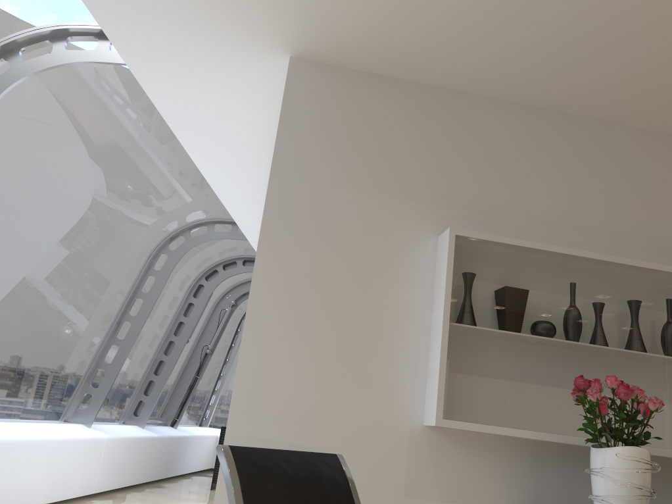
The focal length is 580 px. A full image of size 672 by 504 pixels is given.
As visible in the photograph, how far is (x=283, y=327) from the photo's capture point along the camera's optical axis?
2718mm

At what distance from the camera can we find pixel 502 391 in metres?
2.63

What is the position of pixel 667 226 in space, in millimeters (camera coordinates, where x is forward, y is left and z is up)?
(3192, -1813, 142)

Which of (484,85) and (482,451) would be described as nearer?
(482,451)

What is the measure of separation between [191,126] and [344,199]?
1.61 m

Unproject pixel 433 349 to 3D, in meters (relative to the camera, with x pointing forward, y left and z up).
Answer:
(2.73, -0.46, -0.46)

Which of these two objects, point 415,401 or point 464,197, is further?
point 464,197

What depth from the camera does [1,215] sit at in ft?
14.6

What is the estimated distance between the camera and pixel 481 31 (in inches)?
107

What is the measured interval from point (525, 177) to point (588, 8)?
91 centimetres

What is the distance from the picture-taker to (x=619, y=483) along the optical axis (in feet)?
7.17

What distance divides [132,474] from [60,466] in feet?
5.87

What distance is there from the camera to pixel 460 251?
278cm

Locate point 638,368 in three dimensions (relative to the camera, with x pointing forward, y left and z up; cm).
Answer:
(276, -143, -55)

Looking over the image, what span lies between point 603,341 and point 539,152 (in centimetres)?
107

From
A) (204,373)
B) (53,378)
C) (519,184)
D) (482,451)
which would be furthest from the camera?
(204,373)

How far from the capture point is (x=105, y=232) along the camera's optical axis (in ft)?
19.2

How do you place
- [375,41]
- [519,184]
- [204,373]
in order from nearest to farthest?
[375,41] → [519,184] → [204,373]

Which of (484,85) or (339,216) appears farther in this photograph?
(484,85)

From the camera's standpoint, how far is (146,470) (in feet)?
24.9

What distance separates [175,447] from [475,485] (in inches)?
271

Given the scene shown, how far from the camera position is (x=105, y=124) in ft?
15.6

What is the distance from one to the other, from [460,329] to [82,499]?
5.25 metres
